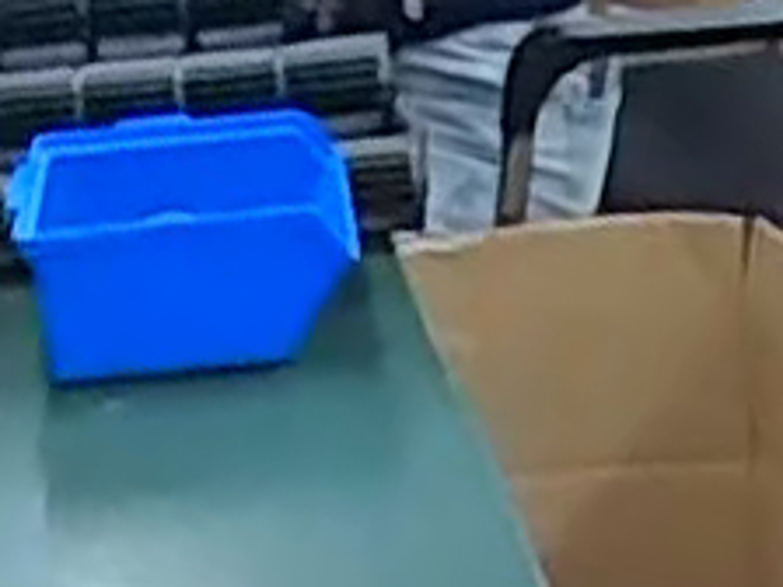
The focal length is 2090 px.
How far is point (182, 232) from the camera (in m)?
0.81
